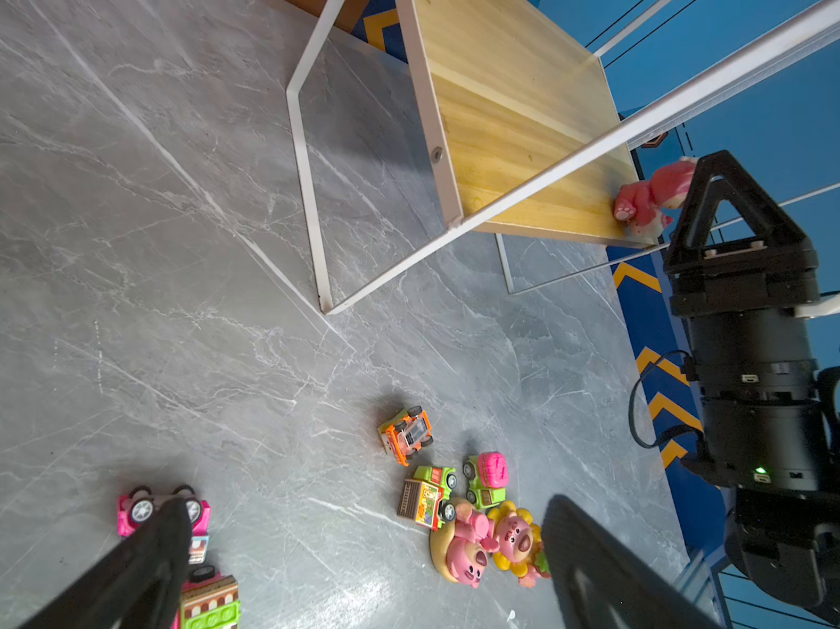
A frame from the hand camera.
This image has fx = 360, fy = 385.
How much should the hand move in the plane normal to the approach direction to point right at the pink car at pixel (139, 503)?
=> To line the gripper up with the pink car at pixel (139, 503) in its own frame, it should move 12cm to the left and 8cm down.
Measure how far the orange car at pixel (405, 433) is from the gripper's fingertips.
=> Looks like 20cm.
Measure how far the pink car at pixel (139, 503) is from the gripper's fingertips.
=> Looks like 16cm.
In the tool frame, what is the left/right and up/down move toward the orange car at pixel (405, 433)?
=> Move the gripper 3cm to the right and 13cm down.
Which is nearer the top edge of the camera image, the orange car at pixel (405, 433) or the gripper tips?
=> The orange car at pixel (405, 433) is closer to the top edge than the gripper tips.
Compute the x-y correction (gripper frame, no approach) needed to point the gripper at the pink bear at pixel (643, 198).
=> To line the gripper up with the pink bear at pixel (643, 198) in its own frame, it should move 22cm to the right and 4cm up.
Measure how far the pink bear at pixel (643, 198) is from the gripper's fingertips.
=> Looks like 32cm.
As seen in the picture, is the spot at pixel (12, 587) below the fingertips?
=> Yes.
